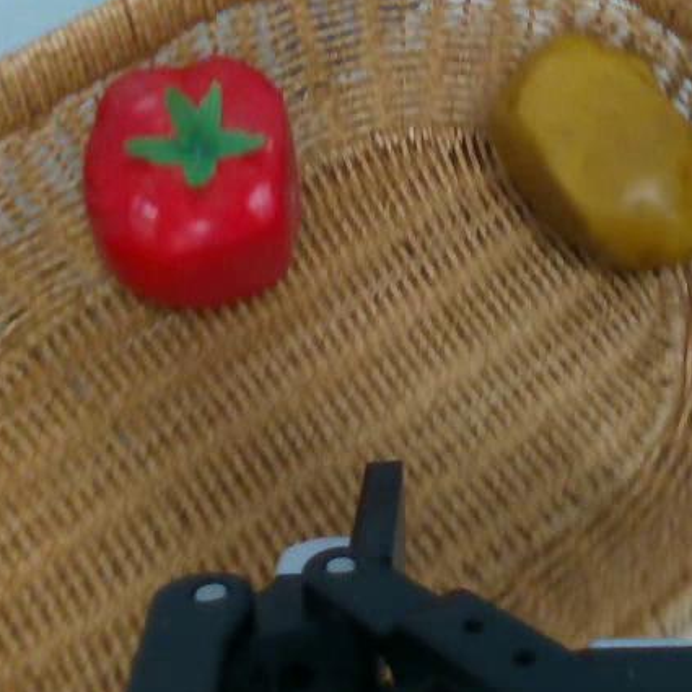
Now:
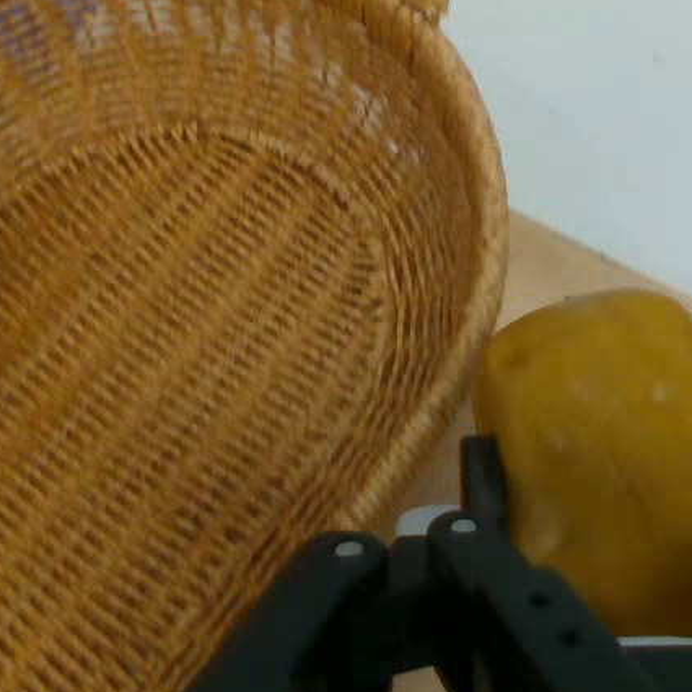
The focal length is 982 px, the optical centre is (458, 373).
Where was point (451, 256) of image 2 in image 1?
out of view
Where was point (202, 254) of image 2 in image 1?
[507, 275]
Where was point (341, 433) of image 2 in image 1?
[598, 505]
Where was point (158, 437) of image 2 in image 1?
[422, 444]
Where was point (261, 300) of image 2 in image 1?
[552, 340]
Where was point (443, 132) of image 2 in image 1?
out of view
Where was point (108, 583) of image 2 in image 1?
hidden
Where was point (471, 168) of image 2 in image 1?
out of view
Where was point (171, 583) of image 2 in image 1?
hidden
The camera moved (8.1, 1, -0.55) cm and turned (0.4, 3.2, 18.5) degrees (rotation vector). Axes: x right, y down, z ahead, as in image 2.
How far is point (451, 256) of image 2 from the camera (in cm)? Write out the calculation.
Same point in image 1: out of view, so can't triangulate
Depth by eye: about 33.9 cm
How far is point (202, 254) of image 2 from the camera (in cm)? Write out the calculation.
Same point in image 1: (507, 275)
Lens distortion: small
Without the rotation = (507, 275) rotated by (-0.4, -3.2, -18.5) degrees = (421, 280)
Shift in x = 421 - 202 = 219 px
Pixels from centre = 421 - 458 = -37 px
Depth = (focal length * move right - pixels from centre * move ahead) / shift = (982 * 8.1 - (-37) * (-0.55)) / 219 = (7954.2 - 20.35) / 219 = 7933.85 / 219 = 36.2 cm
